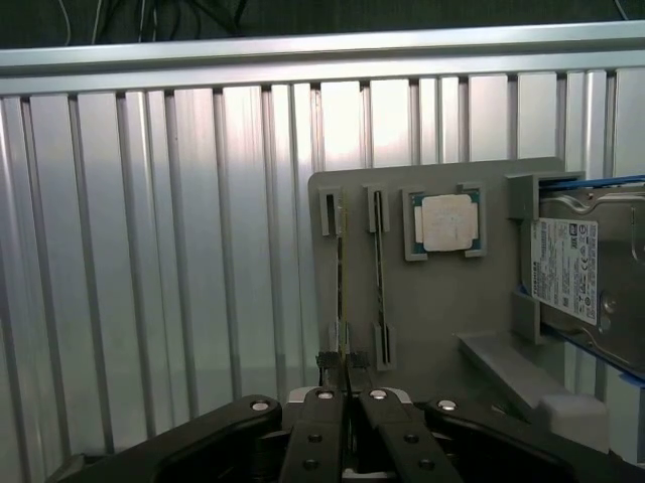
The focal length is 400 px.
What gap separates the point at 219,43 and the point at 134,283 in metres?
0.21

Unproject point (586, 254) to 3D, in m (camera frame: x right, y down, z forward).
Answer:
(0.157, 0.005, 0.233)

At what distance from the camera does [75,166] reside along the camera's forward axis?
0.33 m

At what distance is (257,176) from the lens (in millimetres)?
327

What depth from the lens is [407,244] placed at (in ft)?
1.02

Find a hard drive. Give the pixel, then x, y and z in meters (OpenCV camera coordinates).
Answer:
(568,267), at (0.158, 0.013, 0.251)

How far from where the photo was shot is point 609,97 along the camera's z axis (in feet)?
1.05

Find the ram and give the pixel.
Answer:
(342,283)

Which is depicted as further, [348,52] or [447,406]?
[348,52]

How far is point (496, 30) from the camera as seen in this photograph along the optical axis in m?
0.31

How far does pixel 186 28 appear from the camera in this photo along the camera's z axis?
3.770ft

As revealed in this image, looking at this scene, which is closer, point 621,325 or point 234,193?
point 621,325

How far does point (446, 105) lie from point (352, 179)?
0.321ft

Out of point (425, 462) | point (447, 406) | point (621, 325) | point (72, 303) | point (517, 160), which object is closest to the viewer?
point (425, 462)

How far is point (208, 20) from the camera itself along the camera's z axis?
1147mm

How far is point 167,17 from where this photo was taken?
114.7 cm

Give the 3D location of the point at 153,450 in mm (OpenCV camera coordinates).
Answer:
(-34, 42, 80)

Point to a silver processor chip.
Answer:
(446,221)

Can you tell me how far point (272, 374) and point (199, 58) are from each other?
26.8 cm

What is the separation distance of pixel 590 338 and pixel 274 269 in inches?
8.91
